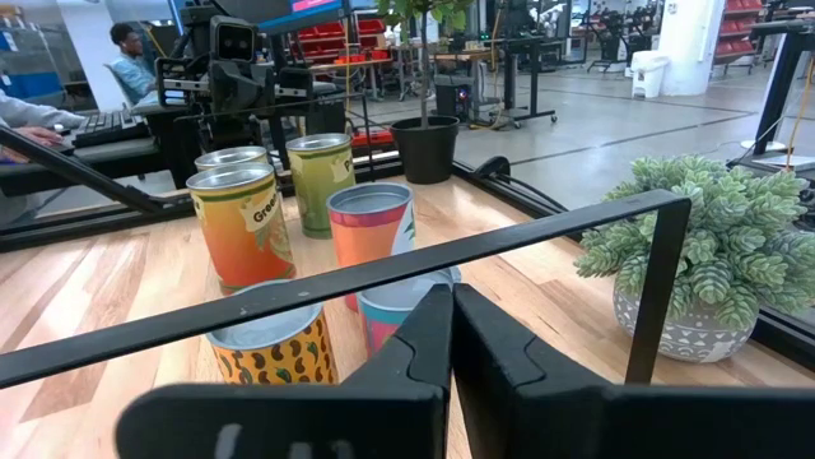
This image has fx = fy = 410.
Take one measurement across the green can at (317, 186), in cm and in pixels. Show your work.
Real span ≈ 6.5 cm
Endpoints: (296, 189), (354, 183)
Apparent span = sqrt((354 - 296)^2 + (189 - 183)^2) = 58 px
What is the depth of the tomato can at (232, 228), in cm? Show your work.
Real span ≈ 6.7 cm
Endpoints: (205, 236), (282, 215)
Apparent span = sqrt((282 - 205)^2 + (236 - 215)^2) = 80 px
Distance from the camera = focal length * real span / apparent span = 410 * 6.7 / 80 = 34.3 cm
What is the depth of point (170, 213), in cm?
63.3
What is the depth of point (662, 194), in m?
0.144
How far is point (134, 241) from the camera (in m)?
0.561
